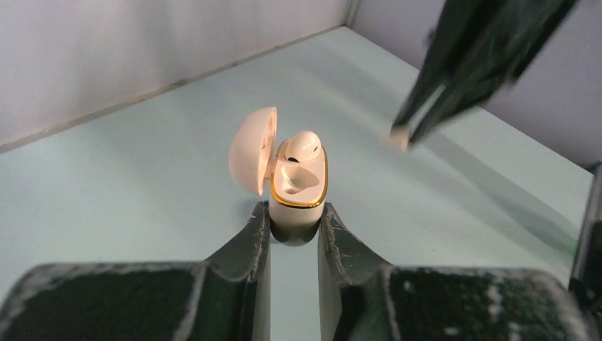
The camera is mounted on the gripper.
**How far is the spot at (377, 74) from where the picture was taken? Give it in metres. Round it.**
0.75 metres

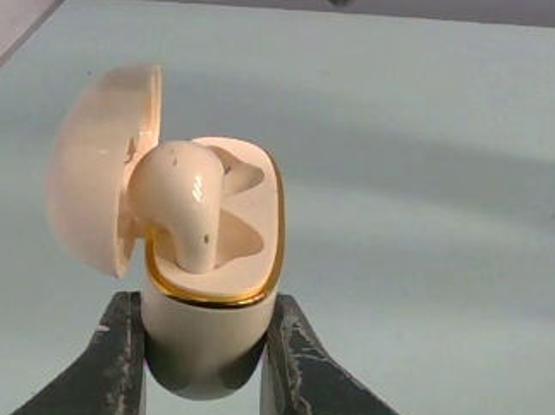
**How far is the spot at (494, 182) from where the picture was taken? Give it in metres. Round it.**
0.55 metres

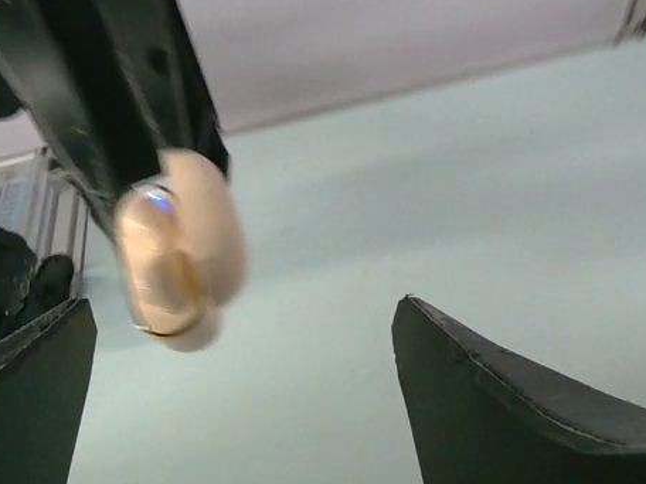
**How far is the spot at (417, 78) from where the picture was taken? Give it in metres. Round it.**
0.84 metres

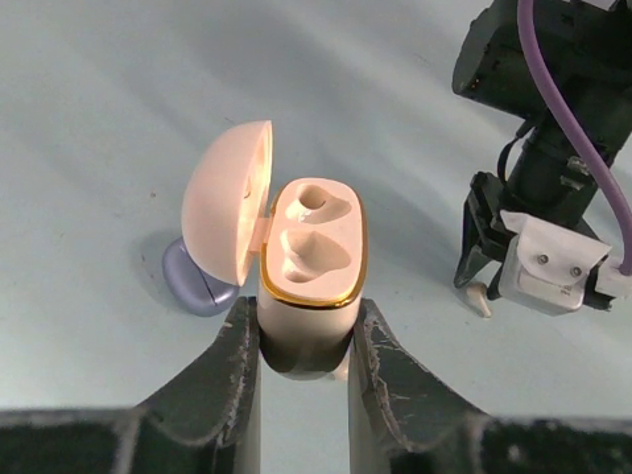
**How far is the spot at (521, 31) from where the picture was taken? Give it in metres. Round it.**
0.31 metres

